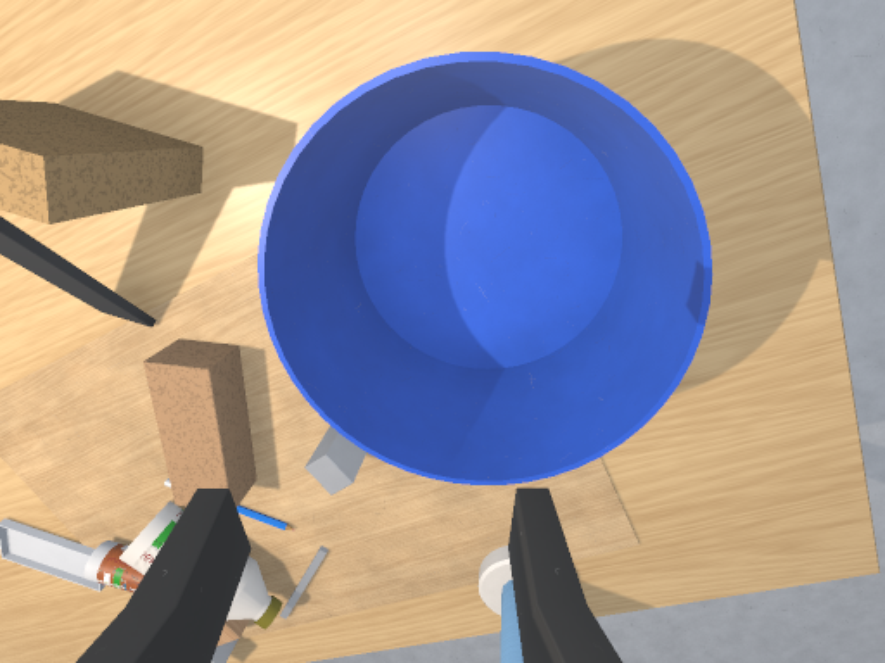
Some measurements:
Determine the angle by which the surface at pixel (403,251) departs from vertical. 90 deg
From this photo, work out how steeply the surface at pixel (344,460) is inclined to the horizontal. 89 deg
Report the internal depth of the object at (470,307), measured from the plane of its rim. 5.0 inches
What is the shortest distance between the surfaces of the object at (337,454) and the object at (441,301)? 3.4 inches
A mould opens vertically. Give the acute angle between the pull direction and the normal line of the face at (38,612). 0 deg
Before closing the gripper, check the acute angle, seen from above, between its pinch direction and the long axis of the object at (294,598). 62 deg
